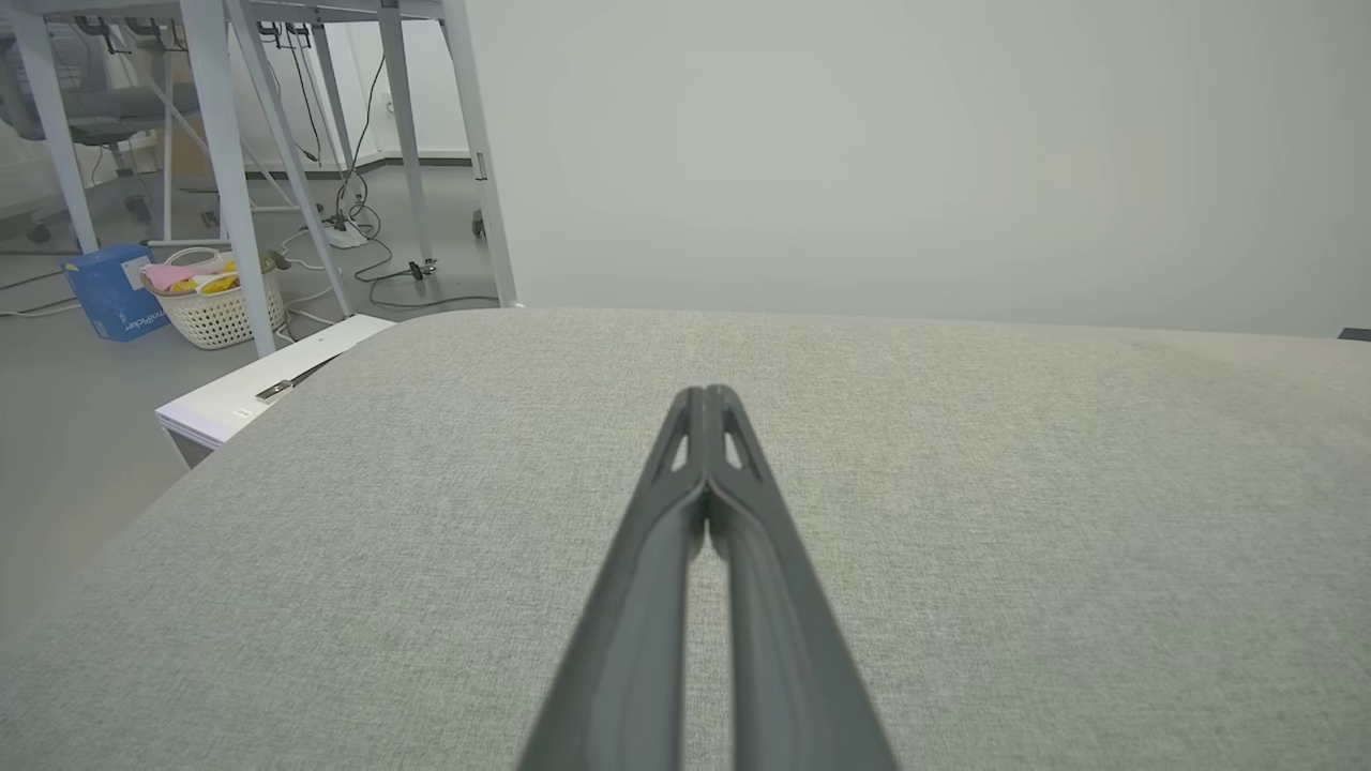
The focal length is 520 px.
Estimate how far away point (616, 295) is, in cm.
75.4
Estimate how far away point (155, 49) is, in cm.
187.1
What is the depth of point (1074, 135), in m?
0.560
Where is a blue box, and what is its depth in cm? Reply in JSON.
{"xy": [107, 290], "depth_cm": 119.8}
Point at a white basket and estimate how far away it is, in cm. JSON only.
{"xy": [219, 311], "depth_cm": 116.2}
